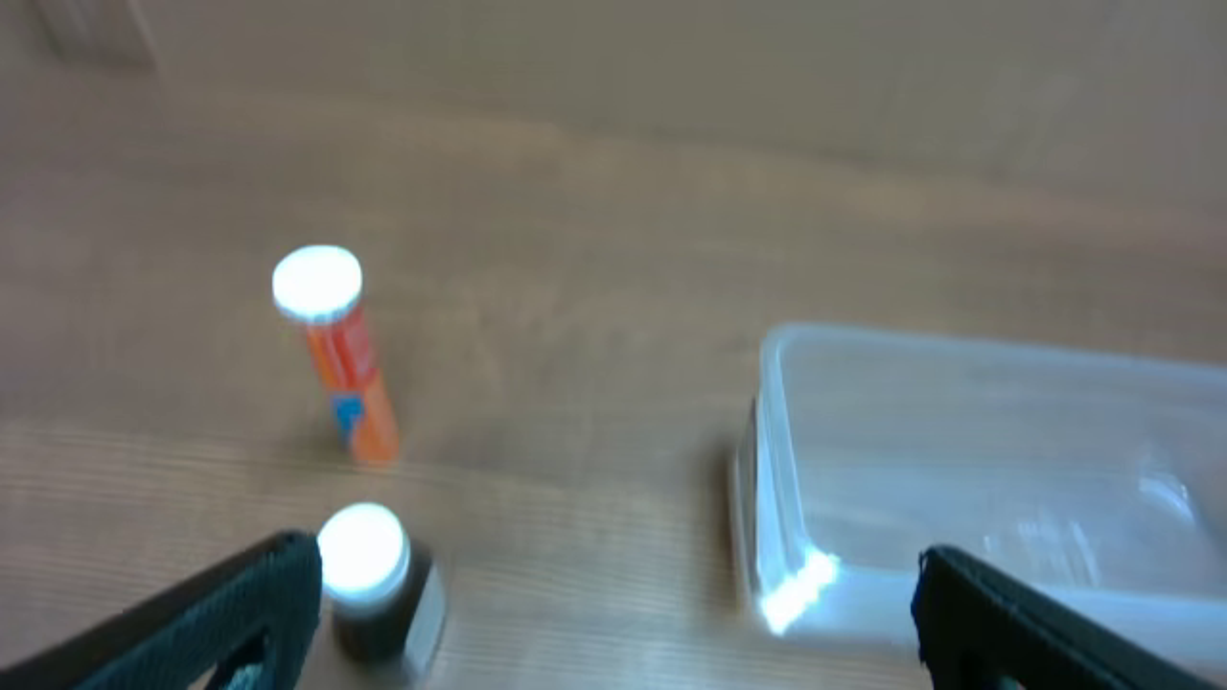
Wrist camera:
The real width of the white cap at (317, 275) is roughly 3.4 cm.
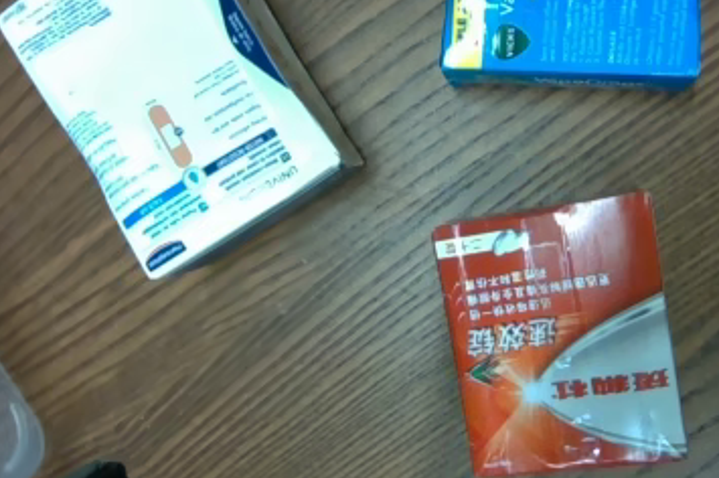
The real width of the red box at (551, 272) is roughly 6.9 cm.
